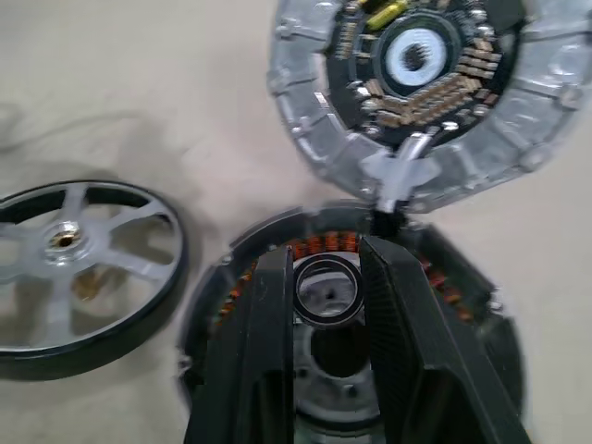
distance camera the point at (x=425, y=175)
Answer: It's about 0.117m away.
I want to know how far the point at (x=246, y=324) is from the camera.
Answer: Roughly 0.068m from the viewpoint.
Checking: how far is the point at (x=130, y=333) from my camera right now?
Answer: The point at (x=130, y=333) sits about 0.119m away.
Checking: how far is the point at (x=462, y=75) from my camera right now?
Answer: 0.108m or so.
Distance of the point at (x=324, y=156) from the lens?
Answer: 0.129m from the camera.
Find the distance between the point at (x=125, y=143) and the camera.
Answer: Estimated at 0.209m.
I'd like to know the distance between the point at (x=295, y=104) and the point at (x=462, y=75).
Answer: It comes to 0.053m.
